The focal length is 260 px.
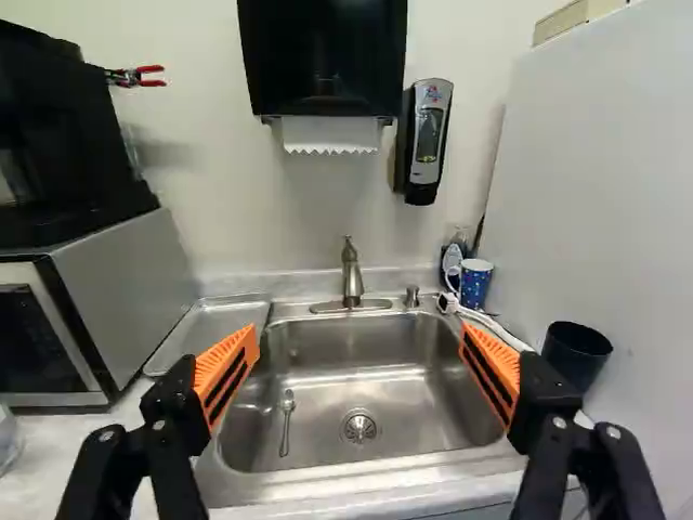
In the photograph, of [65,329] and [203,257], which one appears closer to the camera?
[65,329]

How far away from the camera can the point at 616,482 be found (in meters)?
0.082

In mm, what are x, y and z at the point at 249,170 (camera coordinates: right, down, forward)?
(-300, -279, 723)

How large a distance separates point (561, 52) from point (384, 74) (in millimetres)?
359

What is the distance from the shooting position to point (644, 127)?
36.0 cm

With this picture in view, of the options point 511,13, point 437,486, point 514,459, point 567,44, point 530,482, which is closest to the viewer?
point 530,482

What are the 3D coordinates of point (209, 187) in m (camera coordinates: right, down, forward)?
(-0.416, -0.233, 0.728)

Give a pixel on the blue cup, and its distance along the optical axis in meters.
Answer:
(474, 285), 0.750 meters

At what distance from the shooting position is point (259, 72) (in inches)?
17.98

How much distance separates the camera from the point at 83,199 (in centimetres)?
47.5

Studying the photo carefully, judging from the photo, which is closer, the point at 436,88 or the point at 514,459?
the point at 514,459

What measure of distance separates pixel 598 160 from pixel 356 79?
0.449m

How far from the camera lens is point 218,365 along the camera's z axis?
134 mm

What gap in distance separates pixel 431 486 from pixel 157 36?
105.5cm

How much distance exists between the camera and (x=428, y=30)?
0.624m

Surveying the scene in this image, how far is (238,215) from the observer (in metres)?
0.771

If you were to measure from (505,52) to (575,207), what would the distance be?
18.77 inches

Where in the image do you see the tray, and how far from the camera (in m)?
(213, 328), 0.729 m

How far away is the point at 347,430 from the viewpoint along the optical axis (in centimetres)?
67.6
